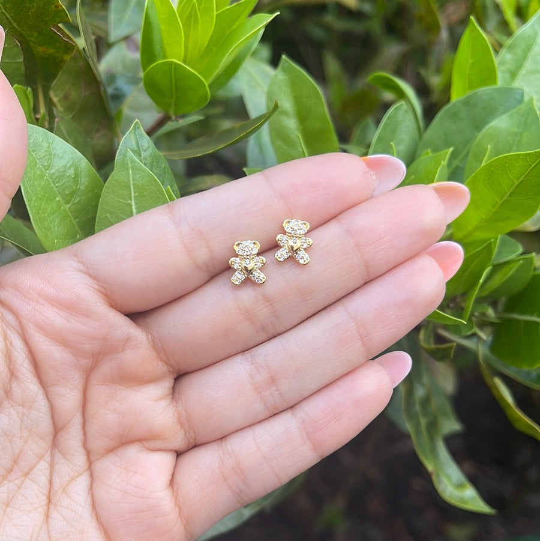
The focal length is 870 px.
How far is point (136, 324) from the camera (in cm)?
22.5
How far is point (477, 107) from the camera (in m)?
0.23
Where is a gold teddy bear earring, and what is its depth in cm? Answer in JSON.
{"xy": [294, 242], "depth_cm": 21.9}
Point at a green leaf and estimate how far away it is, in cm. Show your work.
Pixel: (432, 435)
Edges: (407, 348), (468, 510)
Apparent size = √((468 - 407)² + (510 - 348)²) = 173 px
True size ≈ 4.9 cm
Distance = focal length · true size / apparent size = 870 · 4.9 / 173 = 24.6 cm
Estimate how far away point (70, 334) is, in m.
0.22
